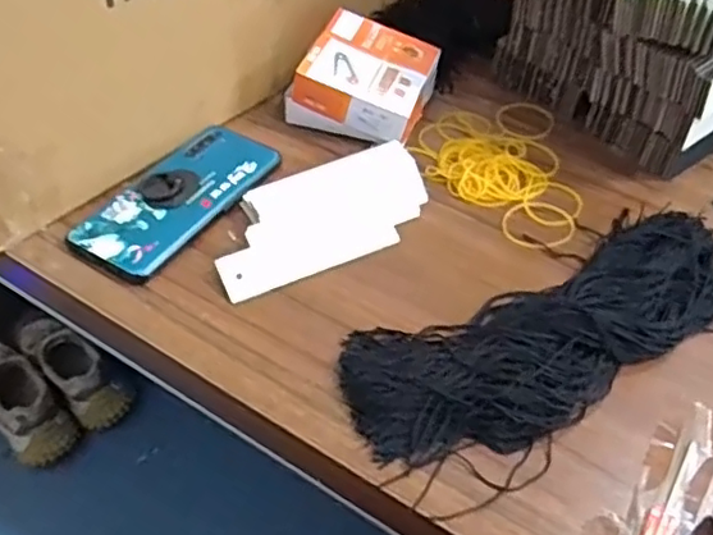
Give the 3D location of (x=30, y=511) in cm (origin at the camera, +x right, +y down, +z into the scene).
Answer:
(-52.1, 38.9, 119.5)

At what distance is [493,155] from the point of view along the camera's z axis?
0.58 meters

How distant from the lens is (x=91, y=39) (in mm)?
481

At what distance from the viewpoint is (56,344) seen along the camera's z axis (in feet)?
4.11

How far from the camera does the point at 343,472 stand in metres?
0.41

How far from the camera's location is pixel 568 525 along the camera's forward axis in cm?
38.8

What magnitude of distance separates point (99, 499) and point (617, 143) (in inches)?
39.24

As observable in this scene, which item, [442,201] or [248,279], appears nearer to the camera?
[248,279]

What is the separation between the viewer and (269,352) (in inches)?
18.02

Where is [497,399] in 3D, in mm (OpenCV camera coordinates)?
(79, 74, 409)

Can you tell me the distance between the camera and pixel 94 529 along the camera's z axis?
1175 millimetres

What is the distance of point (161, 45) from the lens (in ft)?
1.73

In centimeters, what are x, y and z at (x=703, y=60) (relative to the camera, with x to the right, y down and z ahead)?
(23.4, -14.0, 49.1)

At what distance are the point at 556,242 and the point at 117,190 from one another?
32.7 centimetres

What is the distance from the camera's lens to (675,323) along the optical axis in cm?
46.1

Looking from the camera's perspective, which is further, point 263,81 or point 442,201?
point 263,81

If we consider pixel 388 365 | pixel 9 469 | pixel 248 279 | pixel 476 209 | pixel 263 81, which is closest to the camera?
pixel 388 365

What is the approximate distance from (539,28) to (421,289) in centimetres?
25.6

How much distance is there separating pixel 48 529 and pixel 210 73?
908 mm

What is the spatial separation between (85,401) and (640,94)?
102.6 cm

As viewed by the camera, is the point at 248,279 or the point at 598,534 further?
the point at 248,279

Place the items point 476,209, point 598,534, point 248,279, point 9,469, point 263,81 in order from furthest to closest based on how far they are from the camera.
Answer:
1. point 9,469
2. point 263,81
3. point 476,209
4. point 248,279
5. point 598,534

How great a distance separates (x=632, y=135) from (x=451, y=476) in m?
0.33
